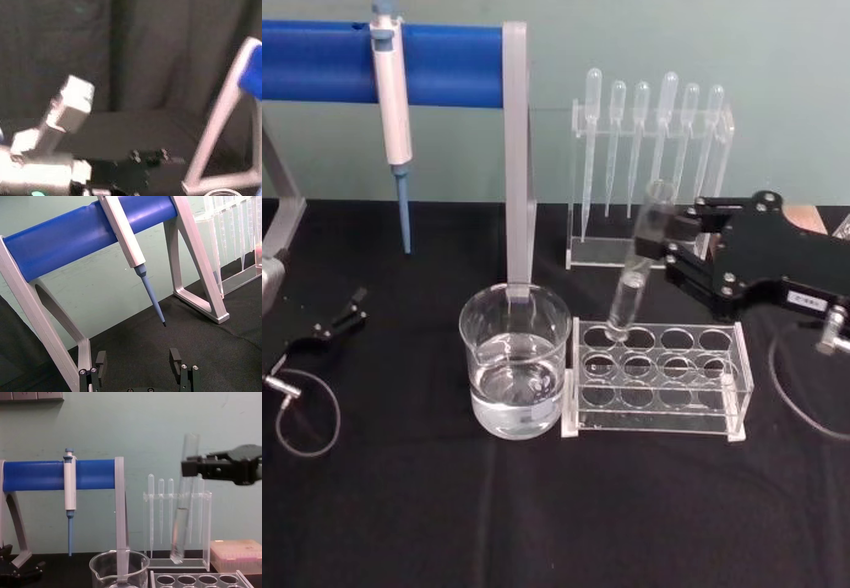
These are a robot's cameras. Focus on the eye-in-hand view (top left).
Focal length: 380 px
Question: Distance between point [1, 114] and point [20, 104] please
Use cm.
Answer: 4.8

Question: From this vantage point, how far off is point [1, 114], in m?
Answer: 0.880

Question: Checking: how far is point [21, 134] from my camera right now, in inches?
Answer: 18.1

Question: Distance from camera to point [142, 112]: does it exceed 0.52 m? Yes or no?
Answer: Yes.

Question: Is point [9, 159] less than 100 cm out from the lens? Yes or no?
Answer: Yes.

